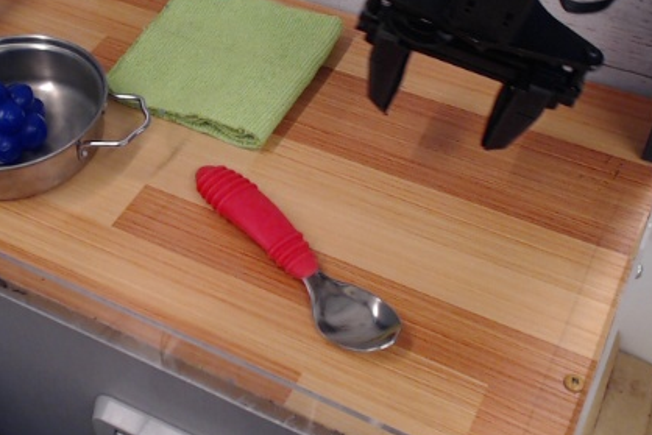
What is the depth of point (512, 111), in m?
0.417
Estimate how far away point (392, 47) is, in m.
0.414
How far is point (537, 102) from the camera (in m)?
0.407
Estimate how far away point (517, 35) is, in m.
0.389
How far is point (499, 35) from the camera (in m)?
0.390
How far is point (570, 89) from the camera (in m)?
0.409
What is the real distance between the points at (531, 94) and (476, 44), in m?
0.034
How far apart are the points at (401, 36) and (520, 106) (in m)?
0.060
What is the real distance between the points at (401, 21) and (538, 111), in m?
0.071
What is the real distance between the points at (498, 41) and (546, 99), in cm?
3.4
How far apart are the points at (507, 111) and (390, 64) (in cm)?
5.5
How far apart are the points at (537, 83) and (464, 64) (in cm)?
3.4
